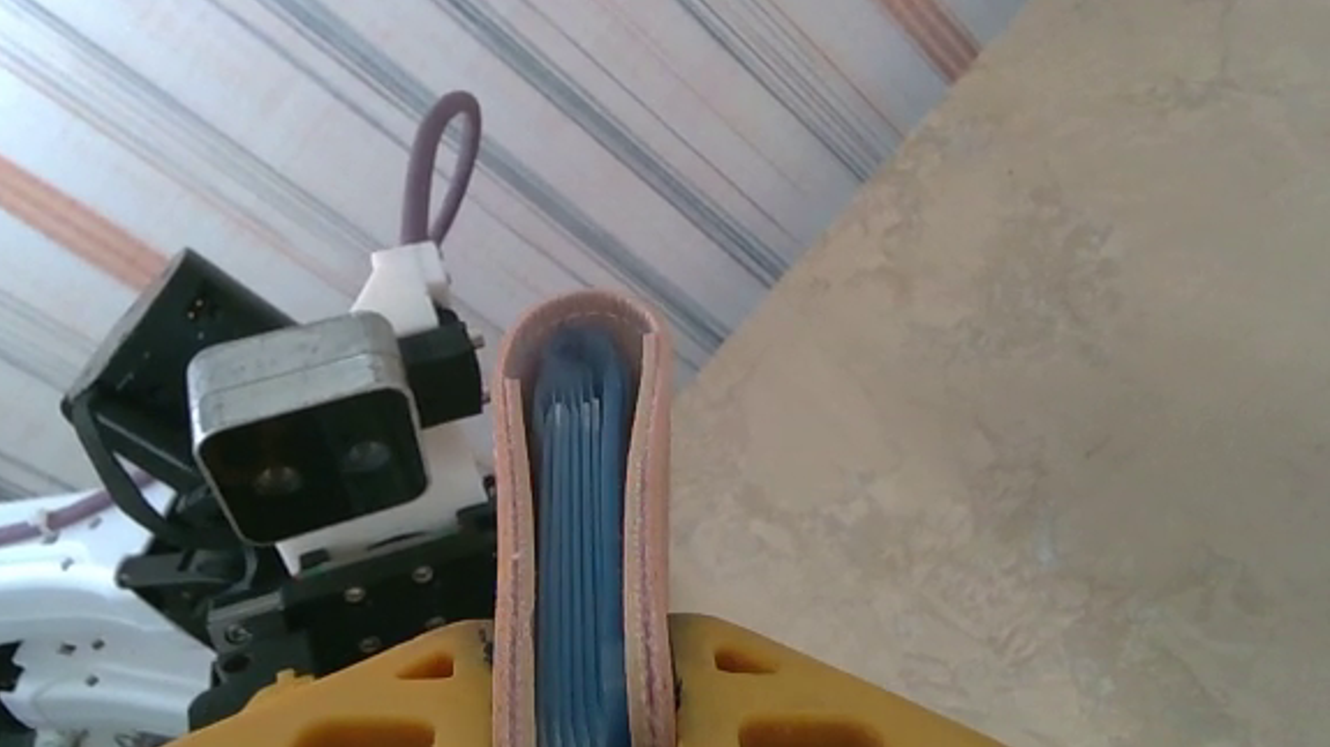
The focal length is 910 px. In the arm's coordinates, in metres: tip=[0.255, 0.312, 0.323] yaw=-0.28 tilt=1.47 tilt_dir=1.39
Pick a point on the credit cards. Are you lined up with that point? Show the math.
Credit cards: at (584, 551)
Spot straight below the gripper: below the picture
Gap right in the picture ≈ 0.016 m
Gap up in the picture ≈ -0.005 m, ignoring height (the point only appears above the landing spot because of the viewpoint)
Picture right, in the arm's axes = (cos(yaw), sin(yaw)) = (cos(-0.28), sin(-0.28)) = (0.961, -0.276)
Picture up, in the arm's axes = (-sin(yaw), cos(yaw)) = (0.276, 0.961)
Move = gap right · picture right + gap up · picture up = 0.016 · (0.961, -0.276) + (-0.005) · (0.276, 0.961) = (0.014, -0.009) m
Target = tip + move = (0.255, 0.312) + (0.014, -0.009) = (0.269, 0.303) m
Length of the move = √(0.014² + (-0.009)²) = 0.017 m
Lined up (within 0.02 m)? 0.017 < 0.02, so yes
